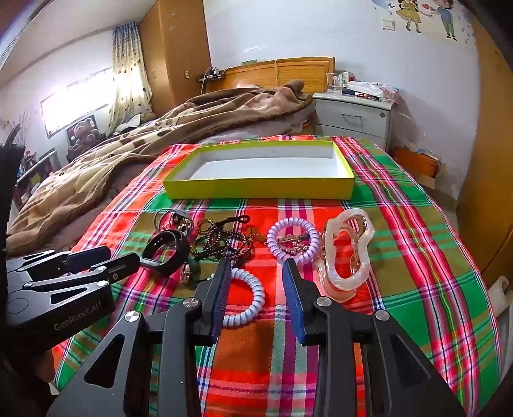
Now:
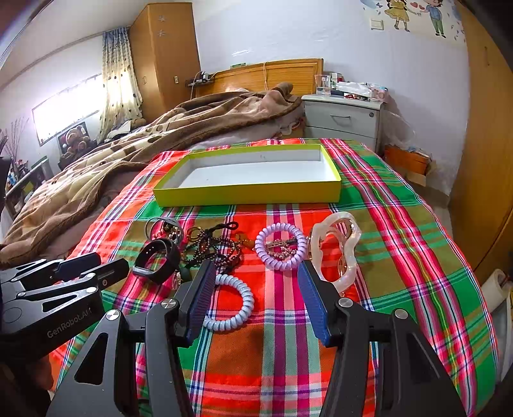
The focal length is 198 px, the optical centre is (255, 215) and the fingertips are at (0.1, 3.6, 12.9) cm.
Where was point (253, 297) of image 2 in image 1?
[264, 292]
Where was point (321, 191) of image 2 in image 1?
[333, 188]
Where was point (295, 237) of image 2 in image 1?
[307, 233]
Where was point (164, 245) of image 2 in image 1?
[173, 237]
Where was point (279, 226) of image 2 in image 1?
[291, 221]
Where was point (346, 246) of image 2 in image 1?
[360, 243]
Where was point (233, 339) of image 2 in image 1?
[243, 335]
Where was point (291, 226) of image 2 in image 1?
[304, 222]
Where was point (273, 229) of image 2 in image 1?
[285, 223]
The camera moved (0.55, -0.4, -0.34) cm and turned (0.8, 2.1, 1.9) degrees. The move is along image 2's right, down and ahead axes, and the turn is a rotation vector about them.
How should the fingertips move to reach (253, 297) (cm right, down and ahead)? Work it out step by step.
Same point in image 1: (264, 292)
Lens distortion: small
Without the rotation = (264, 292) rotated by (-0.8, -2.1, -1.9) degrees = (259, 295)
Disparity in x = 259 - 253 = 6 px, too small to triangulate
Depth by eye ~ 16.3 cm
Right of the camera ~ -0.1 cm
Down from the camera ~ 7.2 cm
From the fingertips = (right, down, depth) - fingertips = (-0.1, 7.2, 16.3) - (0.1, 3.6, 12.9) = (-0.2, 3.6, 3.4) cm
Between the fingers? no
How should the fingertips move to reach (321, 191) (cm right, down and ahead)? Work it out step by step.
Same point in image 1: (333, 188)
Lens distortion: small
Without the rotation = (333, 188) rotated by (-0.8, -2.1, -1.9) degrees = (324, 189)
Disparity in x = 324 - 321 = 3 px, too small to triangulate
Depth by eye ~ 25.0 cm
Right of the camera ~ 8.7 cm
Down from the camera ~ -3.1 cm
From the fingertips = (right, down, depth) - fingertips = (8.7, -3.1, 25.0) - (0.1, 3.6, 12.9) = (8.6, -6.7, 12.1) cm
Between the fingers? no
